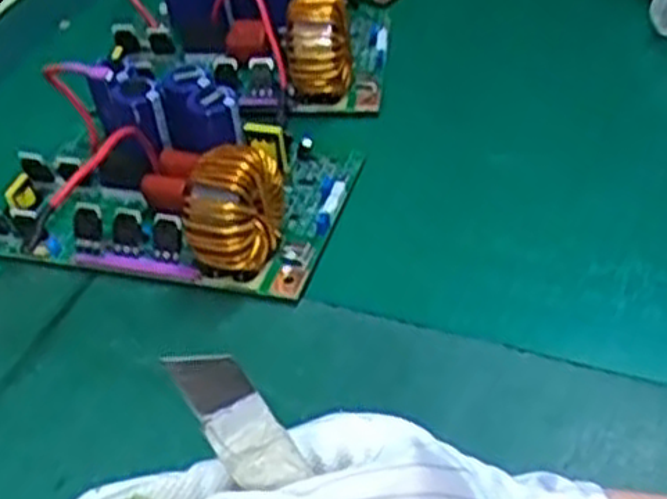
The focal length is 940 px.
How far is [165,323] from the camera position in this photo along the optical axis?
1.645ft

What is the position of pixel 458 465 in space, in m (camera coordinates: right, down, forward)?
(0.039, 0.068, 0.294)

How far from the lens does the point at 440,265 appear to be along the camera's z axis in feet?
1.730

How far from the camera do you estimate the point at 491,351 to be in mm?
472

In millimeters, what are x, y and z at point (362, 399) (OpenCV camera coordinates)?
(14, 72, 449)

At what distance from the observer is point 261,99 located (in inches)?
25.29

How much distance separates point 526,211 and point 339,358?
0.164 meters

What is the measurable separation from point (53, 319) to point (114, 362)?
0.166 ft

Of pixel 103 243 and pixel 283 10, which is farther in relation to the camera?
pixel 283 10

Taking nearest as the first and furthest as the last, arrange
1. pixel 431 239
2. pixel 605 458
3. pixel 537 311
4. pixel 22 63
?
pixel 605 458, pixel 537 311, pixel 431 239, pixel 22 63

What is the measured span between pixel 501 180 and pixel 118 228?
237 mm

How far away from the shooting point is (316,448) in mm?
302

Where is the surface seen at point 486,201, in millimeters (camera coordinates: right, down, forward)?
(93, -29, 575)

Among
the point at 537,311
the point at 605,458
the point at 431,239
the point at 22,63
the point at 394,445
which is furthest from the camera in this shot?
the point at 22,63

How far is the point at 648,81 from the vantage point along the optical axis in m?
0.668

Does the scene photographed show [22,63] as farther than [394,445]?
Yes

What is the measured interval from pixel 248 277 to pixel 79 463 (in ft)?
0.430

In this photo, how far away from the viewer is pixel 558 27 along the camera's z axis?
31.20 inches

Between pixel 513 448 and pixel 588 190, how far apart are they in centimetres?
20.3

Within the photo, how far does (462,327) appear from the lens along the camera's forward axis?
1.597 ft

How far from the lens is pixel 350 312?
497 millimetres

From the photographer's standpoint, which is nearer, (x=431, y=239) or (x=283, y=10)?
(x=431, y=239)

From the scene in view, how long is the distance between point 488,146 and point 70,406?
0.319m
